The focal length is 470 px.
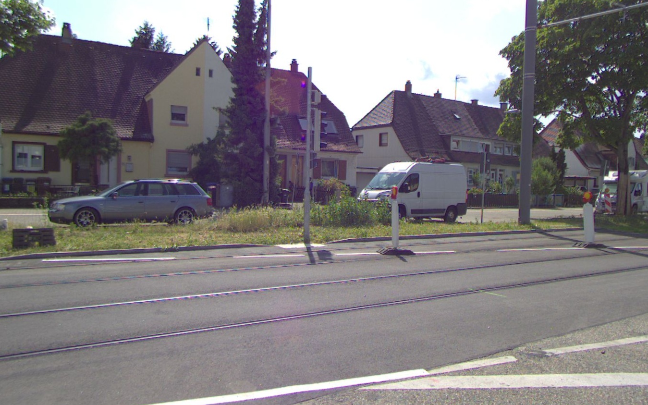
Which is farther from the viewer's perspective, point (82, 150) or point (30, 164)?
point (30, 164)

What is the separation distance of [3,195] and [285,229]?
13.3 m

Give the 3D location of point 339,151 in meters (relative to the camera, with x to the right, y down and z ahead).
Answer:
(1.07, -3.52, 34.10)

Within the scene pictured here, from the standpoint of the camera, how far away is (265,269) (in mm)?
7959

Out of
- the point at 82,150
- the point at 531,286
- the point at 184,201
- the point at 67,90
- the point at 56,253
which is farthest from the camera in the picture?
the point at 67,90

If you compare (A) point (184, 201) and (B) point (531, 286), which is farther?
(A) point (184, 201)

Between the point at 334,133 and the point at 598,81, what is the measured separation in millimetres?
16680

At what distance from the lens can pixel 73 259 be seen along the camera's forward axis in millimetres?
8161

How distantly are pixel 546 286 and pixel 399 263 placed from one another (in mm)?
2527

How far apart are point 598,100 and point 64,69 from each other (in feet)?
102

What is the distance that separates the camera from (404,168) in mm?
18809

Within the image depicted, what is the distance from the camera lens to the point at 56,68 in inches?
1042

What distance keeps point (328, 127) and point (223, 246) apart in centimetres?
2496

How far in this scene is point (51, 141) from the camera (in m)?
24.3

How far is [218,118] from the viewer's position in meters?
29.3

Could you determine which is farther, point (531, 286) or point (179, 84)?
point (179, 84)

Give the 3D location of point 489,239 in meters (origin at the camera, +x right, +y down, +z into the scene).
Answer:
(4.57, 0.98, 13.36)

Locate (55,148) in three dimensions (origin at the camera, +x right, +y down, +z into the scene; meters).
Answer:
(-14.30, -2.77, 24.41)

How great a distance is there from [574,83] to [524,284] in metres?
20.4

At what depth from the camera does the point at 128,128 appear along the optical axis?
86.2 feet

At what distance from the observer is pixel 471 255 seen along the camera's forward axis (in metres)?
10.5

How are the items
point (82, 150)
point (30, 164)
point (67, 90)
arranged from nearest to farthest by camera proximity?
point (82, 150) < point (30, 164) < point (67, 90)

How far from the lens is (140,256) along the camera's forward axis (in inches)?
343
